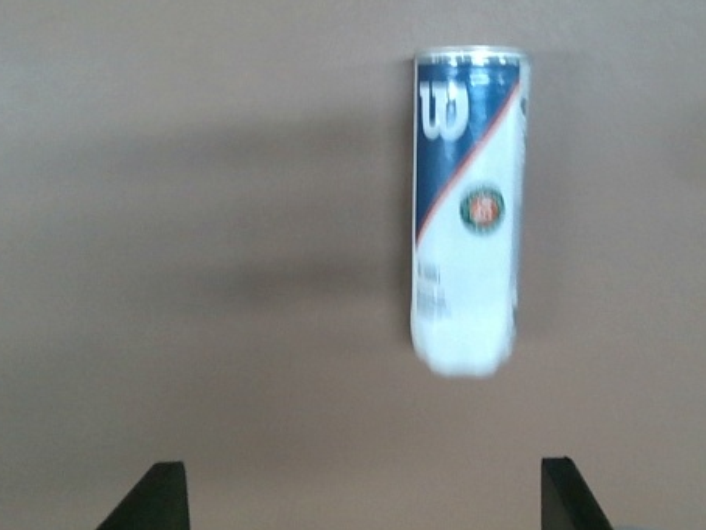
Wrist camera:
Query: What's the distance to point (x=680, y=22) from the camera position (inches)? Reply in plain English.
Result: 14.9in from the camera.
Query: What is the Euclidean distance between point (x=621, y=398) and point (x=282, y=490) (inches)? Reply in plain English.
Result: Best guess: 11.6in.
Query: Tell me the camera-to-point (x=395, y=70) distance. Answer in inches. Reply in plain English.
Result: I'd say 16.2in.
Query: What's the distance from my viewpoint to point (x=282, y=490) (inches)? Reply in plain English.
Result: It's about 20.7in away.
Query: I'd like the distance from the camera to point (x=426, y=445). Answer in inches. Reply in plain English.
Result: I'd estimate 19.6in.
